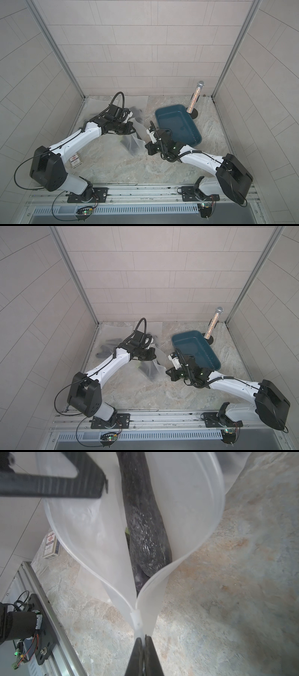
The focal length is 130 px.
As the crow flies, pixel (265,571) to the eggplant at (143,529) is 0.16 meters.
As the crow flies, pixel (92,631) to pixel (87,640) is 0.02 meters.
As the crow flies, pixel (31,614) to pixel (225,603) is 0.44 meters.
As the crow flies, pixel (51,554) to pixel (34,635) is 0.22 meters.
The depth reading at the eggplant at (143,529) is 0.12 meters.
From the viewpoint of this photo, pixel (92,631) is 0.25 meters away.
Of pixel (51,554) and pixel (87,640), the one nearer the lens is pixel (87,640).
